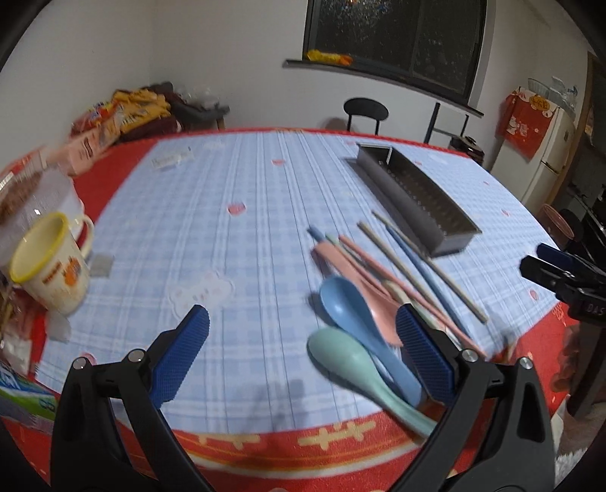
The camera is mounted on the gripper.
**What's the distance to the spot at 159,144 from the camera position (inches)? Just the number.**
19.0

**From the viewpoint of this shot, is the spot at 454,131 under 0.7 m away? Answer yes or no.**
No.

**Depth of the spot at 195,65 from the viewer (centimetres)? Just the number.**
87.2

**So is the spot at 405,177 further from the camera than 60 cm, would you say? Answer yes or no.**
No.

